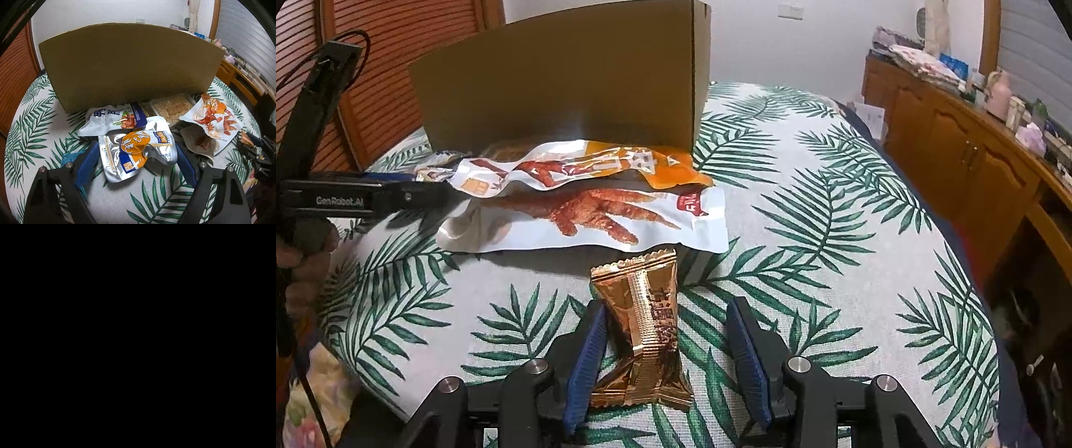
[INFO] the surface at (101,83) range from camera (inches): 5.1
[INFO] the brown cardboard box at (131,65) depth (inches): 4.7
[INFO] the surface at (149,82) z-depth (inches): 5.9
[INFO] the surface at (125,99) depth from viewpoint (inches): 6.5
